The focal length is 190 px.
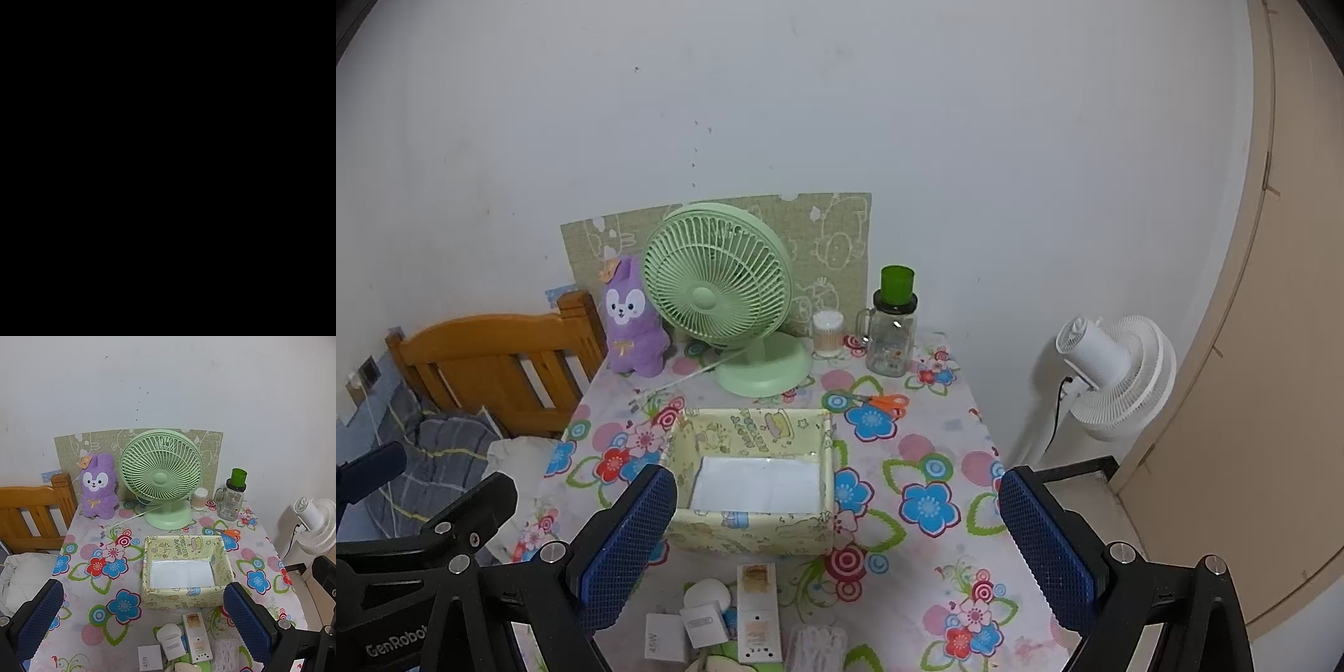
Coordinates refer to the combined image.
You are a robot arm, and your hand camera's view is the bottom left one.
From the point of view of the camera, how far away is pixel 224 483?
76.8 cm

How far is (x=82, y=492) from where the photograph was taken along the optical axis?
62.3cm

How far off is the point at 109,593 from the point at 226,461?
609 millimetres

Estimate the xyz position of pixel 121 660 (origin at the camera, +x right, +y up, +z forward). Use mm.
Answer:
(-86, -324, 291)

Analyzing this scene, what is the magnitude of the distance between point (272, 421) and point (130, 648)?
85.6 centimetres

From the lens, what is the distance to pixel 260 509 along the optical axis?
2.870ft

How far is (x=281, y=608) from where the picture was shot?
403 mm

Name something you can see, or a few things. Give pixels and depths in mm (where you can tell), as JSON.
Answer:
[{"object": "green desk fan", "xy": [162, 476], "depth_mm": 469}, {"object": "green-lidded glass jar", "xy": [233, 498]}, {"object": "purple plush rabbit", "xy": [98, 488], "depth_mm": 606}, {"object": "tall white box", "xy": [197, 637], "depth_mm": 330}, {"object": "bright flowered tablecloth", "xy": [109, 607], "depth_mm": 394}, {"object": "wooden bed headboard", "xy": [9, 516], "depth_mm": 674}]

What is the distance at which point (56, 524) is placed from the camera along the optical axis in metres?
0.772

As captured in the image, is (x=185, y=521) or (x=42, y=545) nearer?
(x=185, y=521)

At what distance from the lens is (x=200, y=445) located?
2.195 feet

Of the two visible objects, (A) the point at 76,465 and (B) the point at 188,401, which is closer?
(B) the point at 188,401

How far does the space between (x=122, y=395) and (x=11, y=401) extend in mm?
411

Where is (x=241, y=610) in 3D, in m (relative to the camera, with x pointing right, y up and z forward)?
(0.040, -0.053, 0.084)

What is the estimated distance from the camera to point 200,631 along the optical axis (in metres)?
0.342

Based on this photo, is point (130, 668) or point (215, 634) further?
point (215, 634)

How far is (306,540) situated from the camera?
73.7cm

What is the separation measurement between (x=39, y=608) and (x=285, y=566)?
162.9 centimetres
